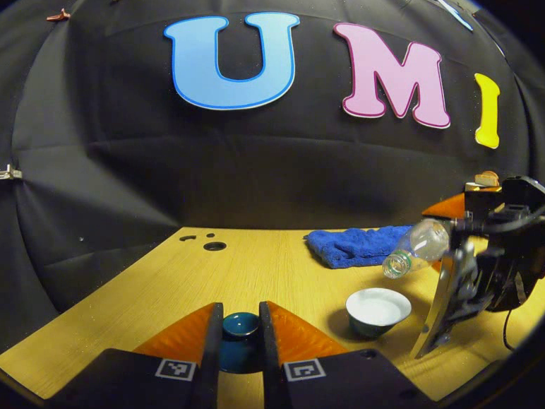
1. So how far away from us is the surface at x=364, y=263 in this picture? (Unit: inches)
16.4 in or so.
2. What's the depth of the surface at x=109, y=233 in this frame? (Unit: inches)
21.0 in, roughly.
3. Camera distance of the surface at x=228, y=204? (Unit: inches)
About 23.4 in from the camera.
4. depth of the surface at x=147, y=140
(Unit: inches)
Roughly 19.0 in.
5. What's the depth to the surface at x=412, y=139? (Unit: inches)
19.7 in, roughly.
